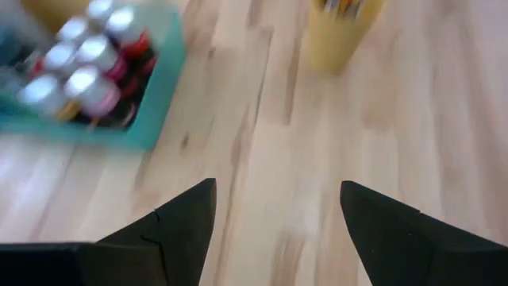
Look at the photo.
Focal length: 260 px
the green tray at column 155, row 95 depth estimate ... 29.7 centimeters.
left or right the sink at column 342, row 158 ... Not in the image.
